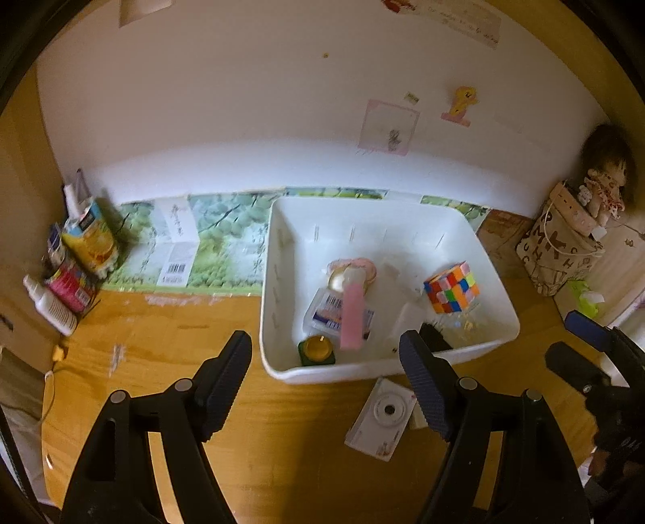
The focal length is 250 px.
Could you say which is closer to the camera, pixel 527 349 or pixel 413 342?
pixel 413 342

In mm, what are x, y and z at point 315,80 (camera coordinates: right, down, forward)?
(-9, -213, 221)

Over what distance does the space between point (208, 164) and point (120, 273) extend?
0.26 meters

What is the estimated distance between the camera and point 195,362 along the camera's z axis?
0.872 ft

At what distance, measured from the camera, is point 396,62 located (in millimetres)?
201

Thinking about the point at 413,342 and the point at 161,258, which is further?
the point at 161,258

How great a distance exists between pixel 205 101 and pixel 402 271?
14.78 inches

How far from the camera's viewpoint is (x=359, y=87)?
0.23 meters

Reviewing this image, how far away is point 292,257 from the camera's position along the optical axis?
1.251 feet

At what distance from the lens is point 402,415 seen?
227 millimetres

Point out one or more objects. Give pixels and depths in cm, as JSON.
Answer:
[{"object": "barcode label", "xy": [323, 312], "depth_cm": 29.1}, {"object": "white bin", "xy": [476, 250], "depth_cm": 32.9}, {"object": "wooden table", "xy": [161, 343], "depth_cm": 27.3}]

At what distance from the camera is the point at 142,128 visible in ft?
0.73

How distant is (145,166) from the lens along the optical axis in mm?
268

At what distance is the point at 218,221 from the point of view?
0.37 metres

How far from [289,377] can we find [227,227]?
0.879 ft

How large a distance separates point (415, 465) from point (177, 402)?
281mm

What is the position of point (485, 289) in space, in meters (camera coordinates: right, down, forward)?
(0.238, 0.029, 0.308)

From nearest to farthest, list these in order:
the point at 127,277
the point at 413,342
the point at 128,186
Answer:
1. the point at 413,342
2. the point at 128,186
3. the point at 127,277
